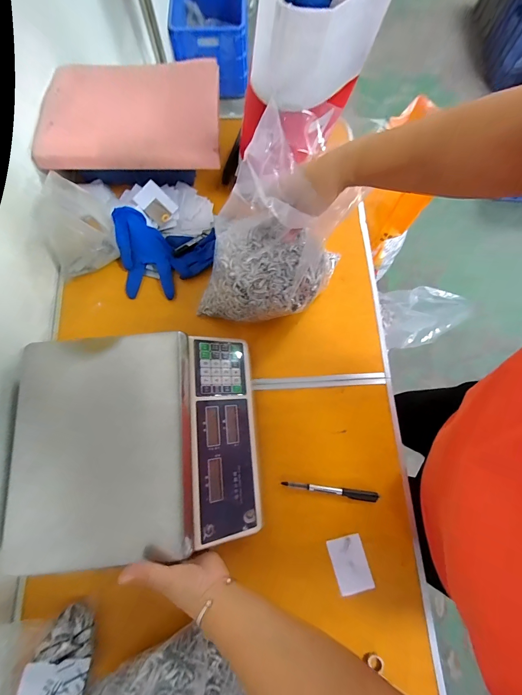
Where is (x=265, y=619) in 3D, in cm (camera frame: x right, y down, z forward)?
(0.4, 28.6, 29.9)

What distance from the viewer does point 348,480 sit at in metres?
0.461

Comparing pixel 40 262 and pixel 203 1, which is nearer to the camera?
pixel 40 262

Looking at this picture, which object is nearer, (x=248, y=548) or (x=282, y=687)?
(x=282, y=687)

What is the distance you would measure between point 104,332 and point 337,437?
0.451 meters

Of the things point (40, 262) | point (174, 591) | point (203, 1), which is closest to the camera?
point (174, 591)

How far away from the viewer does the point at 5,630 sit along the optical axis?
35.6cm

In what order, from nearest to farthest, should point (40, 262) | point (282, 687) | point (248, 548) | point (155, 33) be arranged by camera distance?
1. point (282, 687)
2. point (248, 548)
3. point (40, 262)
4. point (155, 33)

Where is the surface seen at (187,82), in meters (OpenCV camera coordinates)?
(-0.141, -0.514, 0.561)

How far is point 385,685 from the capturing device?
23.7 centimetres

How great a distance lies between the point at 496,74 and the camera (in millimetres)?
1301

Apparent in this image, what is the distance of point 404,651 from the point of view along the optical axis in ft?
1.305

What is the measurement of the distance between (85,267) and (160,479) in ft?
1.341

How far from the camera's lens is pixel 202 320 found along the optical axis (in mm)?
537

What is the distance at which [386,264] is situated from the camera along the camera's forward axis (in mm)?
1106

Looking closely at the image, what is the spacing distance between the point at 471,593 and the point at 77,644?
48.8cm

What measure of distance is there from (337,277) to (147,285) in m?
0.363

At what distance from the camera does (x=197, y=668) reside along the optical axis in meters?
0.352

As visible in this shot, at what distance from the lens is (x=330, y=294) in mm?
543

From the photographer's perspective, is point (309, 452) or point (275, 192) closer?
point (275, 192)

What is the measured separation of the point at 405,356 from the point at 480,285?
0.449 meters

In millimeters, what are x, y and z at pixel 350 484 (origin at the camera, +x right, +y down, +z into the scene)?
(144, 220, 460)

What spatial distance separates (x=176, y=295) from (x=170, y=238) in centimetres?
11.3
